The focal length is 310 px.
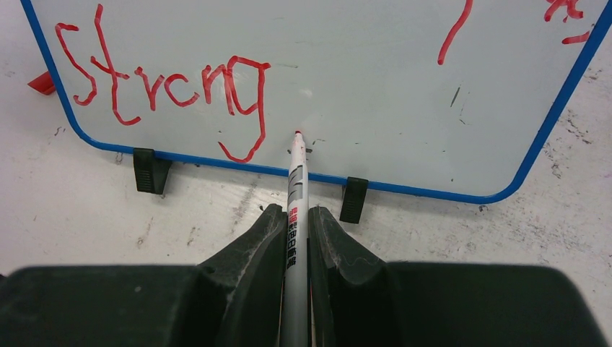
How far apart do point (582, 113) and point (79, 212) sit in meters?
0.392

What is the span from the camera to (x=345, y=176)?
0.661 ft

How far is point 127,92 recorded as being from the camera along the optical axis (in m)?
0.196

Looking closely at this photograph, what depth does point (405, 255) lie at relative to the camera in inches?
8.34

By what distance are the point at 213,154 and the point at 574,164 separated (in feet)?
0.853

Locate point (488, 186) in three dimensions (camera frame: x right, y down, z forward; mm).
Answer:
(112, 8, 188)

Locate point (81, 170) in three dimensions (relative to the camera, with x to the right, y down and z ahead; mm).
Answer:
(-175, -2, 244)

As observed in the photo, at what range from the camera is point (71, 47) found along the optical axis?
186mm

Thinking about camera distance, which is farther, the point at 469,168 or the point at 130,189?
the point at 130,189

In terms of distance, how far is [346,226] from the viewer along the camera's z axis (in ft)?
0.722

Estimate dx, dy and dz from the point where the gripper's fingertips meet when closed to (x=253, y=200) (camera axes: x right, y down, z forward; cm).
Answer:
(-3.4, 0.2, 8.0)

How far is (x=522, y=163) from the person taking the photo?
0.578 feet

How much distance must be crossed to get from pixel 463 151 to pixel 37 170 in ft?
1.017

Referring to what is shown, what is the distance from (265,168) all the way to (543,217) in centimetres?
19.6

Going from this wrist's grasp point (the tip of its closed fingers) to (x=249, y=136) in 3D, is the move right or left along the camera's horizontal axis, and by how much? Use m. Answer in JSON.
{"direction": "left", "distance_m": 0.031}

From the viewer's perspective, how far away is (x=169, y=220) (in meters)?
0.227

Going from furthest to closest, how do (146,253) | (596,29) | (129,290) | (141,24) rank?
(146,253) > (141,24) > (596,29) > (129,290)

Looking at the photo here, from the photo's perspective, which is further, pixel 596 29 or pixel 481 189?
pixel 481 189

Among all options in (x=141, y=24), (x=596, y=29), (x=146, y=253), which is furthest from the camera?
(x=146, y=253)

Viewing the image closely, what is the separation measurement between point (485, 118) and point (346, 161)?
0.079 m

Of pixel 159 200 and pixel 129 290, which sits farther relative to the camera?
pixel 159 200

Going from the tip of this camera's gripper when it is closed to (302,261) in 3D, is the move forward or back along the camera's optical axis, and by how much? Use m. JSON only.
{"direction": "back", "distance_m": 0.038}

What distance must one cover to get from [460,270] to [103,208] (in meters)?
0.261

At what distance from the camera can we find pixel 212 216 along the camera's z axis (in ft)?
0.745

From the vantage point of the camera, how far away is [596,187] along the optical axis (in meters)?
0.221

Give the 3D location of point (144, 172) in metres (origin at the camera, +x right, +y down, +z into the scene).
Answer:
(-0.106, 0.000, 0.207)

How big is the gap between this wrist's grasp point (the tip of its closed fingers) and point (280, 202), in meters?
0.080
